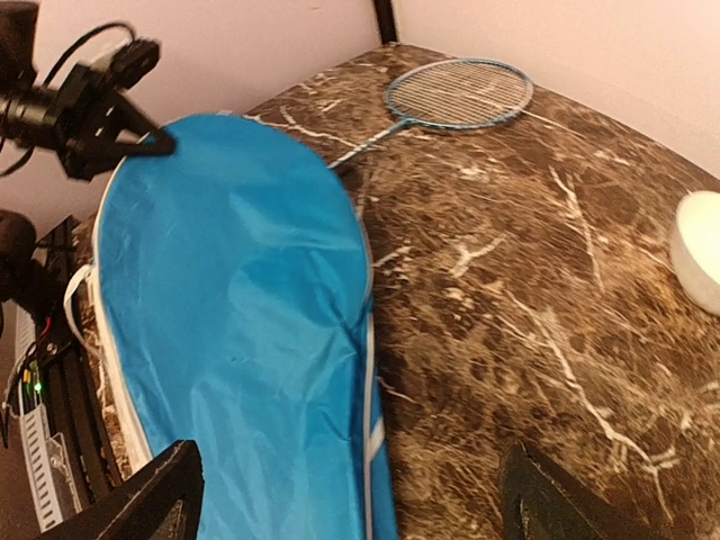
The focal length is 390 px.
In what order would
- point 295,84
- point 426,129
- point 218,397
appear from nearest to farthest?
1. point 218,397
2. point 426,129
3. point 295,84

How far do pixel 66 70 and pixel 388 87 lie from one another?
50.8cm

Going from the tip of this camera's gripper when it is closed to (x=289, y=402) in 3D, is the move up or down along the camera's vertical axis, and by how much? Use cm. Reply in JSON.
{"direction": "down", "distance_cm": 3.7}

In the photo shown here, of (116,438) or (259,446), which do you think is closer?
(259,446)

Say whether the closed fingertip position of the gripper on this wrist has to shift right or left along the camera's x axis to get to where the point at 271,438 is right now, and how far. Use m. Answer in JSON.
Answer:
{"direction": "left", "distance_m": 0.052}

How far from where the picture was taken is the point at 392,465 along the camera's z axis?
0.24 meters

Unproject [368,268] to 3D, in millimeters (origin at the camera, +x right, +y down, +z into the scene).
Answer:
(14, -2, 284)

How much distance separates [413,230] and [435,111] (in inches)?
8.36

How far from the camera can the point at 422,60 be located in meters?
0.61

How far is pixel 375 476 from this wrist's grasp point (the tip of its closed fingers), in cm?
14.1

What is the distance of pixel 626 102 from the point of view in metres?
0.41

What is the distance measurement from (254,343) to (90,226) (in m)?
0.43

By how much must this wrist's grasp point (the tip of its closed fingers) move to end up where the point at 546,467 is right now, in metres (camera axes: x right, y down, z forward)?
(0.046, -0.006, -0.019)

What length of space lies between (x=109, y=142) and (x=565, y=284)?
39.7 cm

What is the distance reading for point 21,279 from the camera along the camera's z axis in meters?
0.34

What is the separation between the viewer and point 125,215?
27.1 centimetres

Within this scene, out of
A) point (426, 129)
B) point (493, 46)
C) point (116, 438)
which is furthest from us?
point (493, 46)

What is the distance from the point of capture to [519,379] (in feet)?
0.85

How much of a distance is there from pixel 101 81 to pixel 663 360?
506 mm

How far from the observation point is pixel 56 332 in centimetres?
37.0

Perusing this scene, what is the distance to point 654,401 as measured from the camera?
21.6 cm

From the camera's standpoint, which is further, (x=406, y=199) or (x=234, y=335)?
(x=406, y=199)

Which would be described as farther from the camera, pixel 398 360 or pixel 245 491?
pixel 398 360

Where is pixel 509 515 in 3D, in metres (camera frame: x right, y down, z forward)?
(0.044, 0.067, 0.085)

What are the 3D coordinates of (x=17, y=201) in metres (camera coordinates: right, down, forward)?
(-0.563, -0.117, 0.477)

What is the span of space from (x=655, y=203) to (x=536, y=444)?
0.30 metres

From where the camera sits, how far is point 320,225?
301 millimetres
